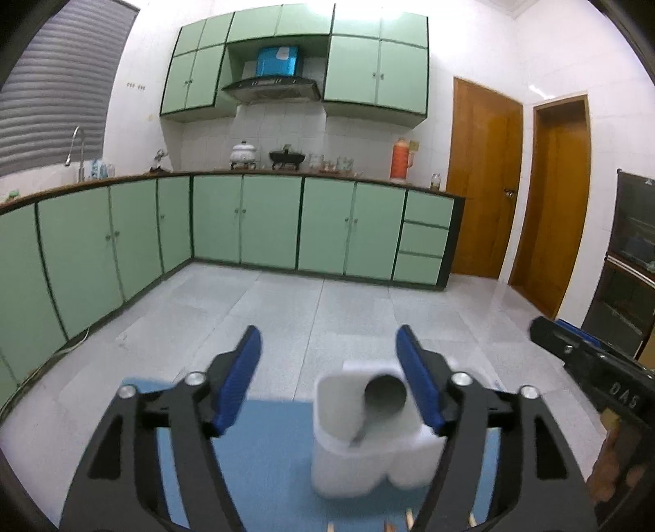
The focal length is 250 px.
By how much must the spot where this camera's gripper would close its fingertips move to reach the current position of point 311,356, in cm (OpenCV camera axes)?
(-7.9, 37.1, 97.6)

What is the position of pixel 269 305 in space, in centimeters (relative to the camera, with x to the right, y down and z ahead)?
(-36.1, 22.5, 150.1)

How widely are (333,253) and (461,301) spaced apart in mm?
1094

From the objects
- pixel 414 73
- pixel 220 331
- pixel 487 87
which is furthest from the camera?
pixel 487 87

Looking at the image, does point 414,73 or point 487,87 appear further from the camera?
point 487,87

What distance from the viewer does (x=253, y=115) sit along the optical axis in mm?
2034

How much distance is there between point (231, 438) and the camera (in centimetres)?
21.4

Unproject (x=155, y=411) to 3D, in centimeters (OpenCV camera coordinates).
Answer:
(-6.0, 4.9, 6.0)

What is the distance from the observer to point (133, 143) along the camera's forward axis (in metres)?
1.447

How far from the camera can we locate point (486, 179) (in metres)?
2.059

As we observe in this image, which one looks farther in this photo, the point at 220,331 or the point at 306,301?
the point at 306,301

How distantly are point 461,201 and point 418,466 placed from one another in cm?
187.7

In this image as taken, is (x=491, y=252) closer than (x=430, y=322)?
No

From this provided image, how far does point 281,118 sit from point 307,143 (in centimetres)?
36.6

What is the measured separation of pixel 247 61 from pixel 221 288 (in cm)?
225.4

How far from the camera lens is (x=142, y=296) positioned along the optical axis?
1.342 m

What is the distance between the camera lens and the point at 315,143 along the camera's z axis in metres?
2.101

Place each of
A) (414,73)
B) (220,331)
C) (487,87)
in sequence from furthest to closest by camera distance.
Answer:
(487,87)
(414,73)
(220,331)

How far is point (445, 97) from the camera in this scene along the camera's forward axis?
1.819m

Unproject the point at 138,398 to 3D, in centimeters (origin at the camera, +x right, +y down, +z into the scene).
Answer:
(-6.7, 4.6, 6.0)

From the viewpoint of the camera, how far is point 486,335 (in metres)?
1.349

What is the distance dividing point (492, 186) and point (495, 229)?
0.460m

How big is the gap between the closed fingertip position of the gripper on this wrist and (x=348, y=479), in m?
0.121

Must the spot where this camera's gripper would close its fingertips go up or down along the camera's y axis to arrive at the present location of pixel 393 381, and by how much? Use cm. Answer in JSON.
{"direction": "down", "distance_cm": 5.0}

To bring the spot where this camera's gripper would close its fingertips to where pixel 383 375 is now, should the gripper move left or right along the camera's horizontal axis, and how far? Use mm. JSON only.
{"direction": "right", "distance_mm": 43}

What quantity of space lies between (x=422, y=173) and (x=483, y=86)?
1.289 meters

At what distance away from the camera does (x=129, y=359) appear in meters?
0.830
